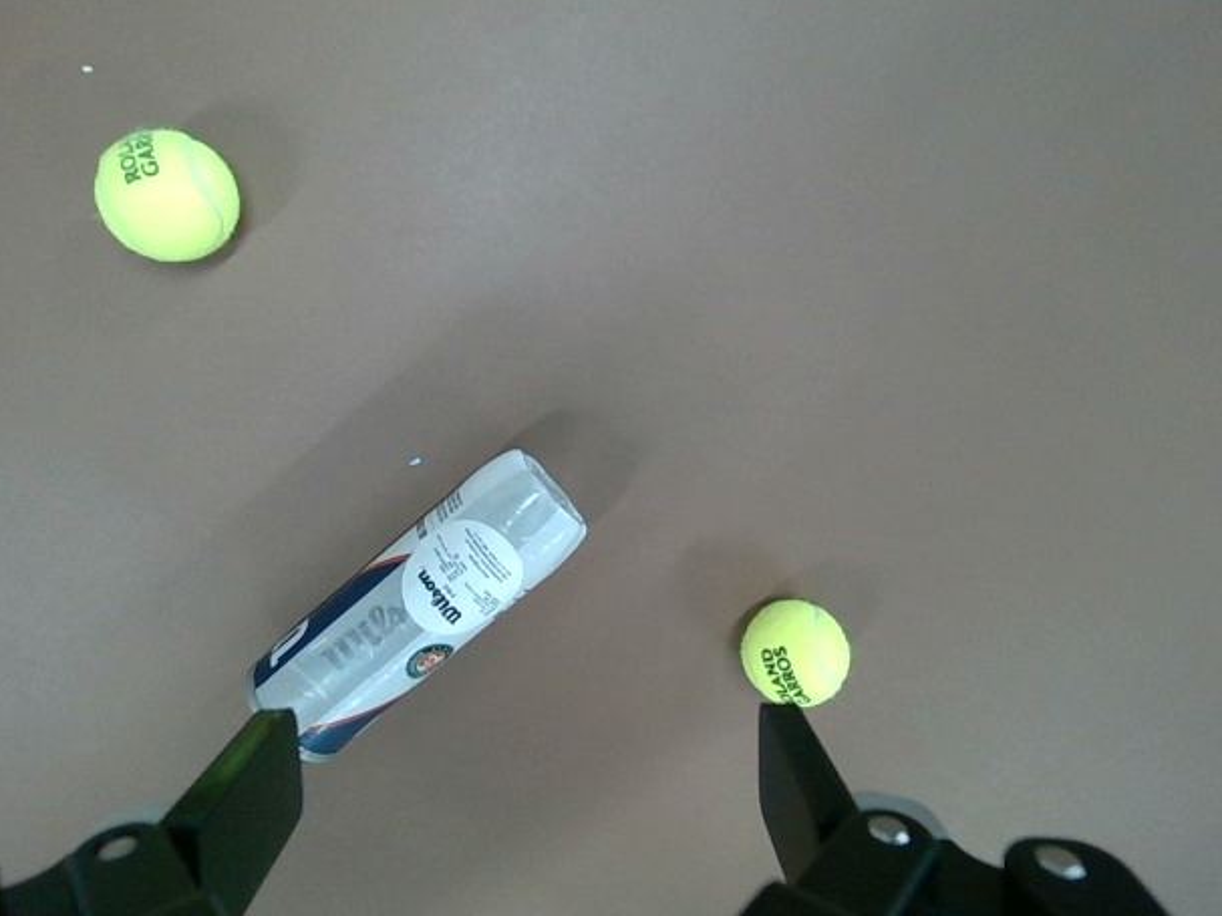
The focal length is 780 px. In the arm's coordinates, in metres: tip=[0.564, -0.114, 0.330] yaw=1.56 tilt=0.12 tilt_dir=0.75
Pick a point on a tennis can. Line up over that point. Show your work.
Tennis can: pixel (419, 604)
Where the gripper would land: (516, 426)
Error right in the picture ≈ -0.057 m
Error up in the picture ≈ -0.087 m
Picture right, in the arm's axes = (cos(yaw), sin(yaw)) = (cos(1.56), sin(1.56)) = (0.011, 1.000)
Picture up, in the arm's axes = (-sin(yaw), cos(yaw)) = (-1.000, 0.011)
Move = error right × picture right + error up × picture up = -0.057 × (0.011, 1.000) + (-0.087) × (-1.000, 0.011) = (0.086, -0.058) m
New position = tip + move = (0.564, -0.114) + (0.086, -0.058) = (0.650, -0.172) m
Distance to move = √(0.086² + (-0.058)²) = 0.104 m
Lined up before the move (within 0.02 m)? 0.104 ≥ 0.02, so no
